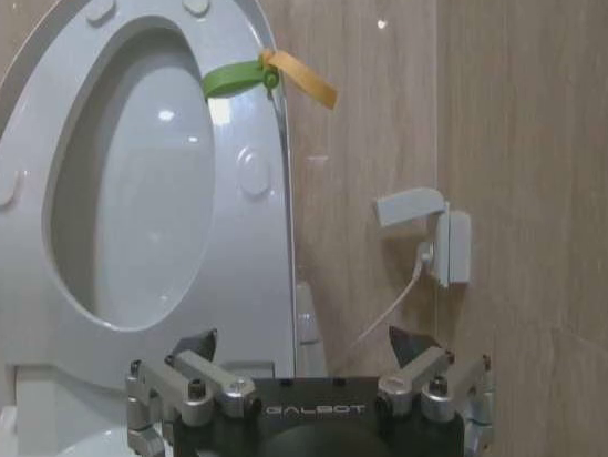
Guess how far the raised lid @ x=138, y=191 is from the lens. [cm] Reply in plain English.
The raised lid @ x=138, y=191 is at a depth of 47.8 cm.
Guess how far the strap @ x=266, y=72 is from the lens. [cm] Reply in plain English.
The strap @ x=266, y=72 is at a depth of 42.9 cm.
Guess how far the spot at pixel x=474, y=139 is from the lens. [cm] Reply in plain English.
The spot at pixel x=474, y=139 is at a depth of 61.4 cm.
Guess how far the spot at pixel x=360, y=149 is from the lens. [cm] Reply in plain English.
The spot at pixel x=360, y=149 is at a depth of 76.3 cm.
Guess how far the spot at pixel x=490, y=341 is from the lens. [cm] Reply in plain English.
The spot at pixel x=490, y=341 is at a depth of 57.0 cm.
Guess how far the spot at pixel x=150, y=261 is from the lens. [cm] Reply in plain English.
The spot at pixel x=150, y=261 is at a depth of 46.7 cm.
